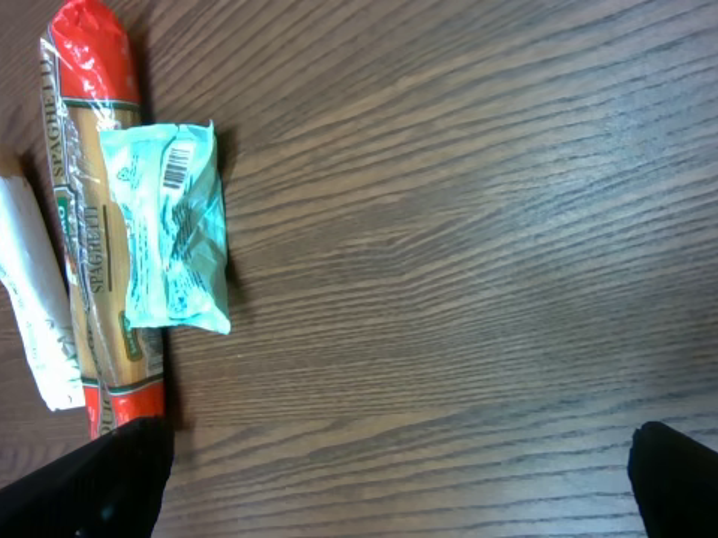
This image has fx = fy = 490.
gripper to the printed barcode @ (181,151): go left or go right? Left.
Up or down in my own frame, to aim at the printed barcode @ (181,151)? Up.
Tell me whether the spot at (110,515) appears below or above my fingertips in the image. Below.
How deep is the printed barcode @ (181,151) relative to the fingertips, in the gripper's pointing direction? Approx. 20.7 cm.
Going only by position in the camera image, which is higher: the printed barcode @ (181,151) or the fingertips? The printed barcode @ (181,151).
